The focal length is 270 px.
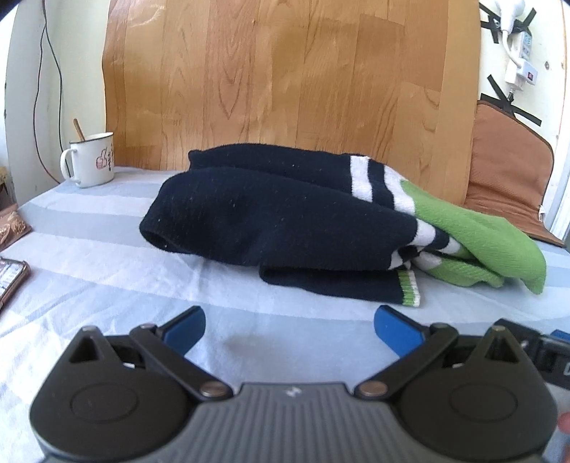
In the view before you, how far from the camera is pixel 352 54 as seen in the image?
378 mm

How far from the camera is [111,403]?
4.4cm

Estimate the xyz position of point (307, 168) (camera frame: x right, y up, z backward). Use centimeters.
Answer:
(1.8, 5.2, -21.7)

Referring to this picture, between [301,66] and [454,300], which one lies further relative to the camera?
[301,66]

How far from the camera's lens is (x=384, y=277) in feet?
0.661

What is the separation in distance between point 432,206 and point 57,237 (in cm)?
39.7

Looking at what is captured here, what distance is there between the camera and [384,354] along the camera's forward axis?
0.485ft

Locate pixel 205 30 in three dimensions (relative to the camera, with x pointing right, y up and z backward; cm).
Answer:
(-13.9, 35.4, -36.2)

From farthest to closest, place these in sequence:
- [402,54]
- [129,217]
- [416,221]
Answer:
1. [402,54]
2. [129,217]
3. [416,221]

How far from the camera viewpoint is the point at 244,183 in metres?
0.187

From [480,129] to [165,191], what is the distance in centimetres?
54.4

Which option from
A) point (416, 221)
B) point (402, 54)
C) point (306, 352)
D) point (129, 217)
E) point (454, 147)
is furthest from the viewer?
point (454, 147)

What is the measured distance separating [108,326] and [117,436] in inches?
5.58

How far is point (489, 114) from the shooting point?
1.257ft

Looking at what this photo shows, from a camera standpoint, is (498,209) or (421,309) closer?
(421,309)

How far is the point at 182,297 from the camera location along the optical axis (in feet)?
0.586

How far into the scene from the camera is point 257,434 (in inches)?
1.69

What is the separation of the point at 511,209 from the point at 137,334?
677 millimetres

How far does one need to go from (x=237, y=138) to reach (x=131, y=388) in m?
0.462

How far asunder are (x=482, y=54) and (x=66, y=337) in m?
0.715

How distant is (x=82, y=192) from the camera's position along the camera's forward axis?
354mm

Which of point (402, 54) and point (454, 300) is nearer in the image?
point (454, 300)

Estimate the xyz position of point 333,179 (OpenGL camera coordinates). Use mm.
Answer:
(39, 42, -211)
